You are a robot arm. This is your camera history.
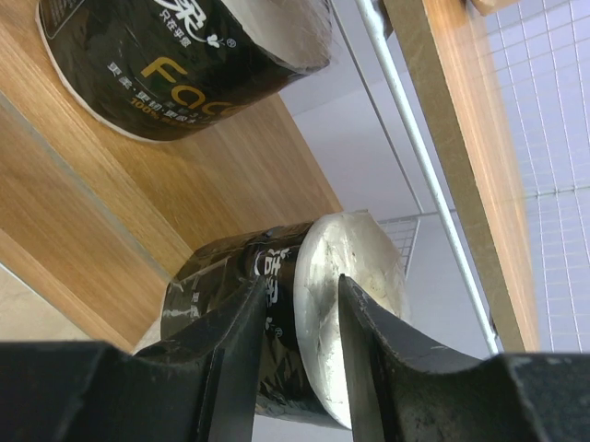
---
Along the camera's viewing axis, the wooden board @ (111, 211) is 18.6 cm out.
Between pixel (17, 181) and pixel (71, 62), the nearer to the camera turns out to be pixel (71, 62).
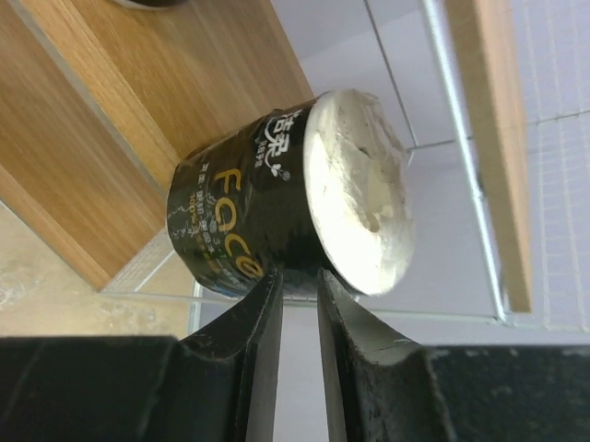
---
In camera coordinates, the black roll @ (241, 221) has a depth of 16.2 cm.
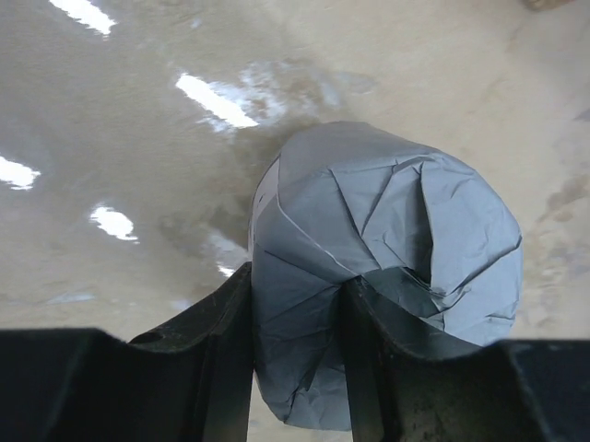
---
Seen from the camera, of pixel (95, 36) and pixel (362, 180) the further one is pixel (95, 36).
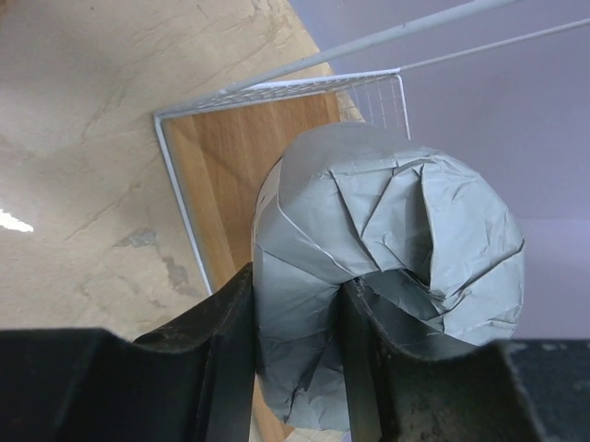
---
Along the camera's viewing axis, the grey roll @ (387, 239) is 10.5 cm out.
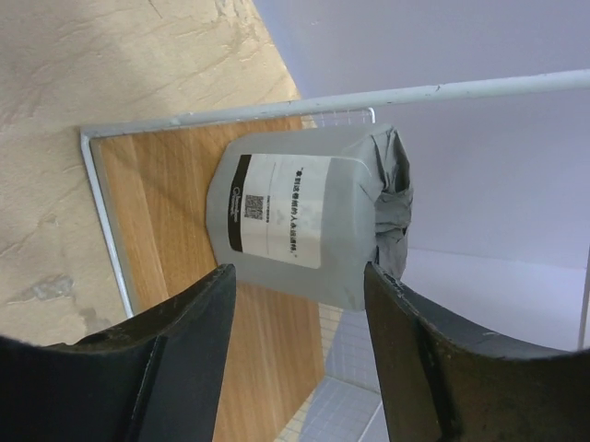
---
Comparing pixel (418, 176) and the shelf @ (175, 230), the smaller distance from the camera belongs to the shelf @ (175, 230).
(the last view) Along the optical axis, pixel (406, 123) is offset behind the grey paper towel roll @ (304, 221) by 15.2 cm.
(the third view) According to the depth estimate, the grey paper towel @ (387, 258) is 11.7 cm from the camera.
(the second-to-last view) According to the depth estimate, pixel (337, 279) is 10.9 cm from the camera.
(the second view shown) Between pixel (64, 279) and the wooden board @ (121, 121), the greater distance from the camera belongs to pixel (64, 279).
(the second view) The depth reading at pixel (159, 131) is 20.3 cm.
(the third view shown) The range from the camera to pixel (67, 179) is 19.7 cm.
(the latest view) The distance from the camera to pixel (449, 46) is 27.2 cm.
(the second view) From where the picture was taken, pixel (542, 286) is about 30.3 cm away.
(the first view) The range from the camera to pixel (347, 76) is 50.1 cm.
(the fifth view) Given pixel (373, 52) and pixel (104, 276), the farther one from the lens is pixel (373, 52).
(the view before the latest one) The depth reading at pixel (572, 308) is 44.3 cm.
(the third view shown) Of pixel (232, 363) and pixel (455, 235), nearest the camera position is pixel (232, 363).
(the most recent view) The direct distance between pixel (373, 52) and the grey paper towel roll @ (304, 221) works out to 17.8 cm.
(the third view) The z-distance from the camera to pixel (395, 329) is 8.0 cm.
